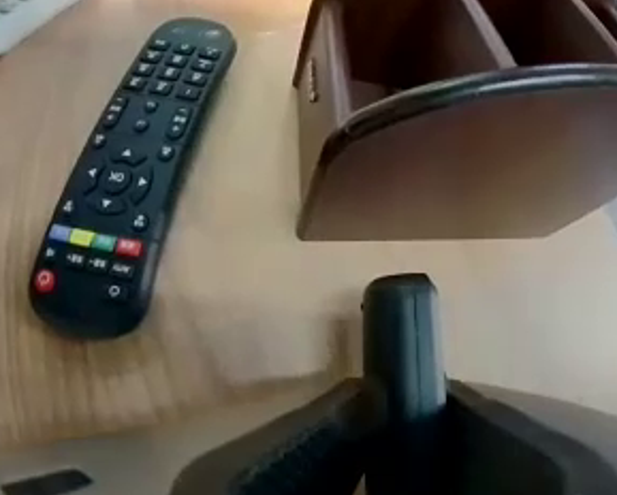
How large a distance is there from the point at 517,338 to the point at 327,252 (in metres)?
0.104

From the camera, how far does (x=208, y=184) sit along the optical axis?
14.1cm

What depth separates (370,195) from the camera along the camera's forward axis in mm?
106

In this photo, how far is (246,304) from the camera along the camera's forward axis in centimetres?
12.6

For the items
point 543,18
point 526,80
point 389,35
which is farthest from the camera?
point 389,35

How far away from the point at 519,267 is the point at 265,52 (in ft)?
0.642

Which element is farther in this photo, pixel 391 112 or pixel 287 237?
pixel 287 237

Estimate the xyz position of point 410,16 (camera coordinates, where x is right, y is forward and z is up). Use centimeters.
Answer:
(4.2, 12.2, 10.8)

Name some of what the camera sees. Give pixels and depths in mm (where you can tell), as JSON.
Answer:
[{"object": "slim black remote", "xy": [400, 323]}, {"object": "brown wooden organiser", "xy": [481, 99], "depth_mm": 63}]

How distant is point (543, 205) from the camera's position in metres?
0.118

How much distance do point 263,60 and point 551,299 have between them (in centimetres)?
21.9

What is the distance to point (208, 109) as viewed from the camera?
156 mm

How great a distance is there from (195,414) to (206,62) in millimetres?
152

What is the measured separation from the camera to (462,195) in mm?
107

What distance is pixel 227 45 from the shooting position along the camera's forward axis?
0.154m

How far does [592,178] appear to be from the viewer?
9.5 cm

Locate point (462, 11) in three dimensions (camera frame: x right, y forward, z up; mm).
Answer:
(51, 90, 87)

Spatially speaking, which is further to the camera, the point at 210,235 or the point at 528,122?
the point at 210,235
